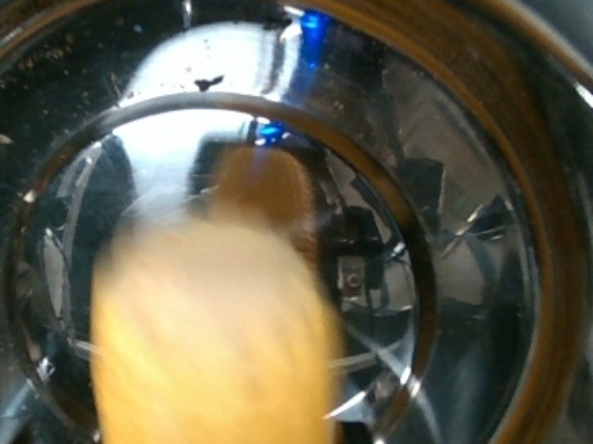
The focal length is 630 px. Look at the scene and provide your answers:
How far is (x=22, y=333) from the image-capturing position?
223 millimetres

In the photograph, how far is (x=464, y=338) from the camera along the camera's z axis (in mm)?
213

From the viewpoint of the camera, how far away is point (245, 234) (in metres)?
0.158

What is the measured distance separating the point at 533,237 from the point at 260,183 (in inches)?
3.32

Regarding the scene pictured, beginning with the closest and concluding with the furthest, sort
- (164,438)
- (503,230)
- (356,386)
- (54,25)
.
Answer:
(164,438)
(54,25)
(503,230)
(356,386)

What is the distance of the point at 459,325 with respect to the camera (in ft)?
0.702

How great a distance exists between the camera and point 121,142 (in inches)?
8.18

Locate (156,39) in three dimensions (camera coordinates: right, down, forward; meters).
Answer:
(-0.043, -0.056, 0.190)

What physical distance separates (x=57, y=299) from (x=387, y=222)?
120mm

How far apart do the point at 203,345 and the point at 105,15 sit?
10.3cm

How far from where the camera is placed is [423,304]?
218mm

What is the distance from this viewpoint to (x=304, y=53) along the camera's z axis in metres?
0.194

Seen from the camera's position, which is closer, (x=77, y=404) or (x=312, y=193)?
(x=312, y=193)

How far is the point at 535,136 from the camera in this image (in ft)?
0.584

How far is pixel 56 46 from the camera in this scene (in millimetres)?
185

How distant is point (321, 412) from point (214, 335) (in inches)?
1.24

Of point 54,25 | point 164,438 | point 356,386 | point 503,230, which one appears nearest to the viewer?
point 164,438

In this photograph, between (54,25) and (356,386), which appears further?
(356,386)

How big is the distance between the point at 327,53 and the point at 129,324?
10.2 cm

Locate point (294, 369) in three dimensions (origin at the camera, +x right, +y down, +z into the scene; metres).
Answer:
(-0.001, 0.033, 0.143)

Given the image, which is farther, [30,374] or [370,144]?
[30,374]

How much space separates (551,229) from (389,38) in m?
0.071

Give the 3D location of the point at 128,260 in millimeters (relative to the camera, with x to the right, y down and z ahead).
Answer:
(-41, 9, 149)
